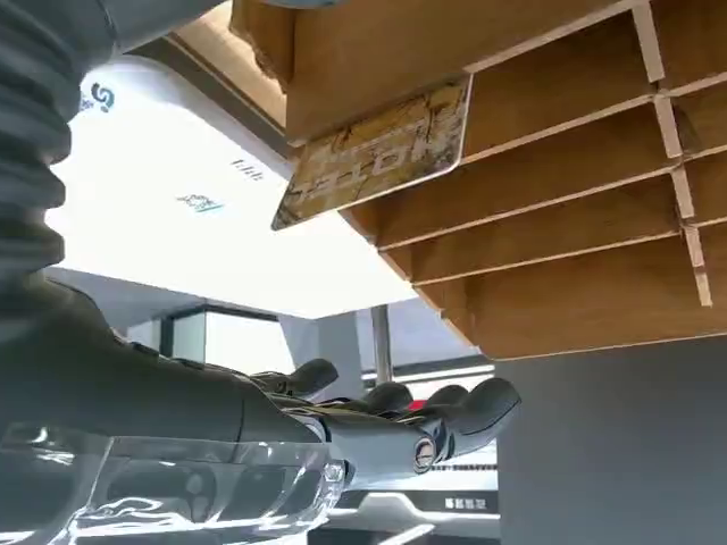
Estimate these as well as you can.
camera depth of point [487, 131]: 14 cm
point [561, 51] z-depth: 14 cm
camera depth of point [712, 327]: 18 cm
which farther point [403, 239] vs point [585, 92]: point [403, 239]
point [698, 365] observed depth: 26 cm
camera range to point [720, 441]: 25 cm
